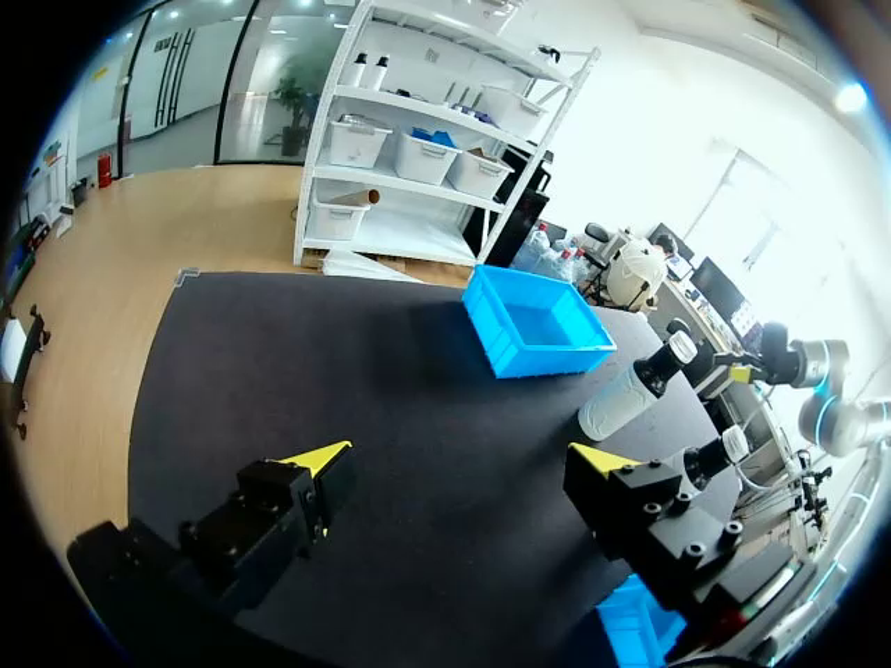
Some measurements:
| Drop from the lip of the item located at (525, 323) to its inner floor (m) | 0.067 |
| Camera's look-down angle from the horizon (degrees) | 41 |
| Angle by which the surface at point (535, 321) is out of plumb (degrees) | 89 |
